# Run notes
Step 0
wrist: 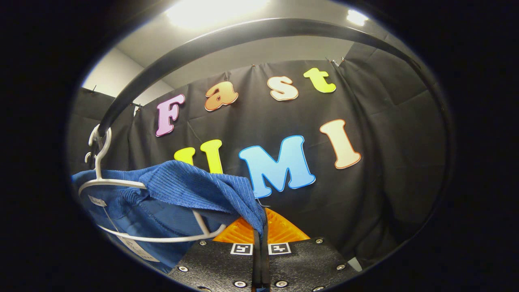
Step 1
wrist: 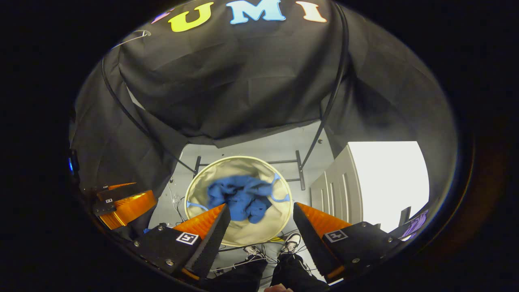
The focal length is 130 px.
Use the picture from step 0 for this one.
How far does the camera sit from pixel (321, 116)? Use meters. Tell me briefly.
Close to 0.687 meters.

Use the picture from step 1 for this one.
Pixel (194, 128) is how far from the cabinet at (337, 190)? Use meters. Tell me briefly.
It comes to 1.028 meters.

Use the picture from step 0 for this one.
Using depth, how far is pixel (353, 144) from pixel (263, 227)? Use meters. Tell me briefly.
approx 0.760 meters

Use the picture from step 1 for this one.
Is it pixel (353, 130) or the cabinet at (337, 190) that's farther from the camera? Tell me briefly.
pixel (353, 130)

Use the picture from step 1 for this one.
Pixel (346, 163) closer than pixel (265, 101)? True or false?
True.

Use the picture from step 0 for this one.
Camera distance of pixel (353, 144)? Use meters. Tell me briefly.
About 0.624 meters from the camera.

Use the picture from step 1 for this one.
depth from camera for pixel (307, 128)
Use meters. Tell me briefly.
I'd say 1.125 meters.

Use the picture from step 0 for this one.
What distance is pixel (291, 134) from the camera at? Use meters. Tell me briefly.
Looks like 0.687 meters.

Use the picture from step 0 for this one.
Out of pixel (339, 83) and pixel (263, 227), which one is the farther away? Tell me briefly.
Pixel (339, 83) is the farther one.

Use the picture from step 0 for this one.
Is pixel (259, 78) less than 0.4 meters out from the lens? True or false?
False.

